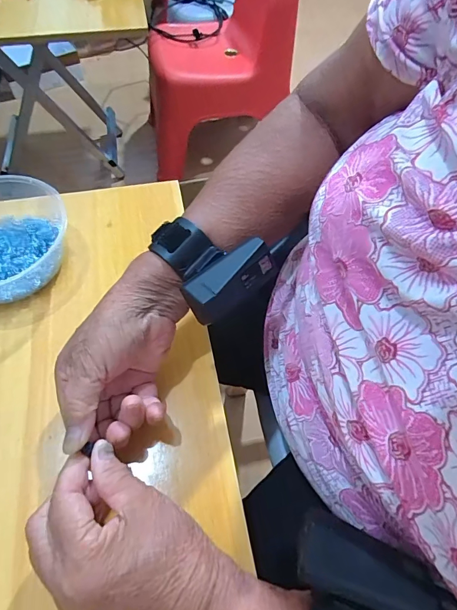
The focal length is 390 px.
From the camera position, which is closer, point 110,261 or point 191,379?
point 191,379

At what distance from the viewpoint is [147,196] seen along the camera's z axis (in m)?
0.461

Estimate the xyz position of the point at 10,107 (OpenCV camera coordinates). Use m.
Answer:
(-0.813, -0.735, 1.357)

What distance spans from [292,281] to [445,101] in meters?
0.188

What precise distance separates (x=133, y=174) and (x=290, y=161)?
3.556 ft

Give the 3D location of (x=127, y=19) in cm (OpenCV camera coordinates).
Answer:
(-23.2, -65.3, 84.3)

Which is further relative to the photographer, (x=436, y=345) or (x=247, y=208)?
(x=247, y=208)

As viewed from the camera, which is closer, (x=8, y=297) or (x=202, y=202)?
(x=202, y=202)

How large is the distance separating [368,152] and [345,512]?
237 millimetres

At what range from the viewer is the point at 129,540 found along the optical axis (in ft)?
0.746

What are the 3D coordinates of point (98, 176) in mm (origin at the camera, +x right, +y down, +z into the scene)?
(-428, -421, 1222)

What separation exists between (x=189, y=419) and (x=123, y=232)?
0.734 ft

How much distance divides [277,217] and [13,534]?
12.04 inches

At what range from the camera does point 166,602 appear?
22.2 cm

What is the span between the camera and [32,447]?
1.017 feet

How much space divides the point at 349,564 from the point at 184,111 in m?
1.090

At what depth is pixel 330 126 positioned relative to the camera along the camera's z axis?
0.291 m

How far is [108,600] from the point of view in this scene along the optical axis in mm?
214

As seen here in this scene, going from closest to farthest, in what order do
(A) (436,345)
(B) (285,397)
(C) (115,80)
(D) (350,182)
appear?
(A) (436,345) < (D) (350,182) < (B) (285,397) < (C) (115,80)

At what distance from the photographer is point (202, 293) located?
0.257 metres

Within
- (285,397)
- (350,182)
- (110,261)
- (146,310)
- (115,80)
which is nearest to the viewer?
(350,182)

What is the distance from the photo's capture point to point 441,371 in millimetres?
188

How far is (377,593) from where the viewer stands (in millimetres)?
216
